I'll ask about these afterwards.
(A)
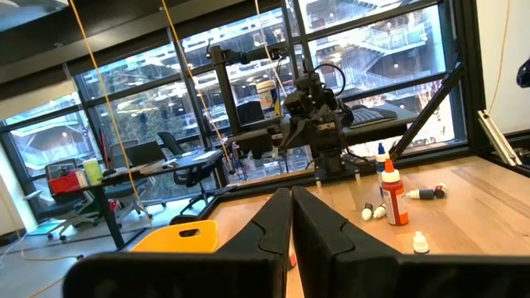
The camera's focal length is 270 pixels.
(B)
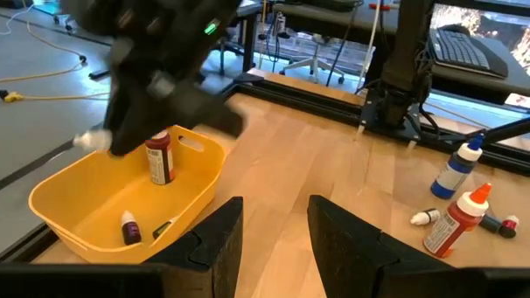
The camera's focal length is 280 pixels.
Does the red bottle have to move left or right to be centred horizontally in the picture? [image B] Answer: left
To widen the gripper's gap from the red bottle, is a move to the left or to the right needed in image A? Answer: left
